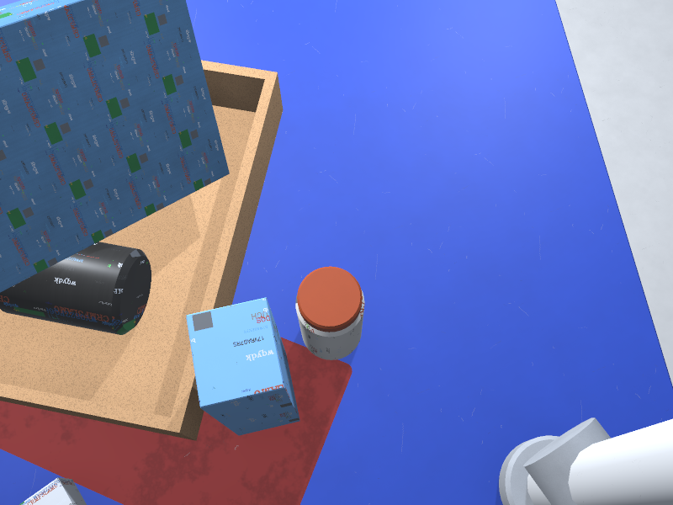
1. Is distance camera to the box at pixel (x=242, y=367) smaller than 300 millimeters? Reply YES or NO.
NO
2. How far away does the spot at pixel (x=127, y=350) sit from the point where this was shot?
704 millimeters
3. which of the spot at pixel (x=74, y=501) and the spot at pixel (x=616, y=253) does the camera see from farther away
the spot at pixel (x=616, y=253)
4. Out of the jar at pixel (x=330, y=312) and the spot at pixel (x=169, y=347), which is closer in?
the jar at pixel (x=330, y=312)
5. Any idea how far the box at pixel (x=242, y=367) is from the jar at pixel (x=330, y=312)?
116 millimeters
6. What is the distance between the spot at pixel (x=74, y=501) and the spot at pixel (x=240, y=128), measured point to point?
443 millimeters
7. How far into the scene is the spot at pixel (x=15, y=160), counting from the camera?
566 millimeters
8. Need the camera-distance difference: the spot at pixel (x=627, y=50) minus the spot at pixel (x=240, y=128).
826 millimeters
